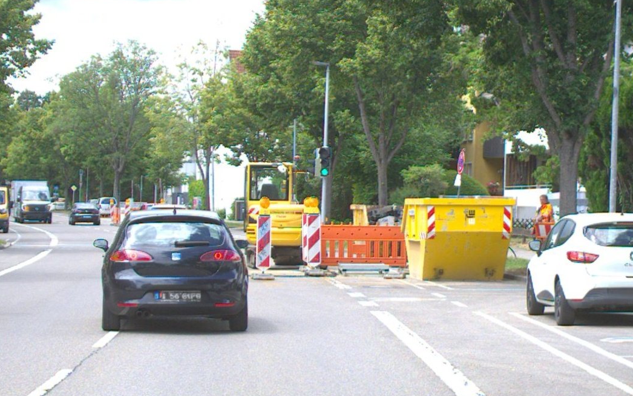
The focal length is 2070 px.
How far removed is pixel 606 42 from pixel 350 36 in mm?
29906

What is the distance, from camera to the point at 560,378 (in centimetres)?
1863

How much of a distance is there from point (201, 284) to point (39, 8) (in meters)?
41.8

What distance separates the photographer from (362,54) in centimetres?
7203

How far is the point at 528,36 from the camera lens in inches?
1656

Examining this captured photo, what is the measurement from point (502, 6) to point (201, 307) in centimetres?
1843

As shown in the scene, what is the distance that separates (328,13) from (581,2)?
30.7m

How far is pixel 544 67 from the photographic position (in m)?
42.0

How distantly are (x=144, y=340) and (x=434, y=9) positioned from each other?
2060 centimetres

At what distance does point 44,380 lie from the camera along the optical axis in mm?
17961

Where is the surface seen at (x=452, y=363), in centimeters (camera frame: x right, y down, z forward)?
(131, 159, 2002)

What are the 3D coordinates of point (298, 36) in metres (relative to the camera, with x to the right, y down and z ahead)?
(-0.63, -5.51, 71.13)

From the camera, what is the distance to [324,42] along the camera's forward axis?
71767 mm

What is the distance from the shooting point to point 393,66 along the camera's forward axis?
70.3 meters

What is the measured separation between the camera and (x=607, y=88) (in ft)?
140

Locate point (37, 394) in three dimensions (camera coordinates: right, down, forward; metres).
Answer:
(-2.23, 1.56, 16.56)

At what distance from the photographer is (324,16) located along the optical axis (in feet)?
235
